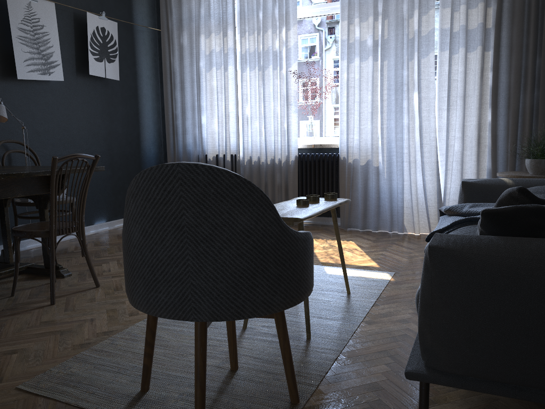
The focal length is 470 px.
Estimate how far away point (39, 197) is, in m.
3.69
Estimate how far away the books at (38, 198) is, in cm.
369.4
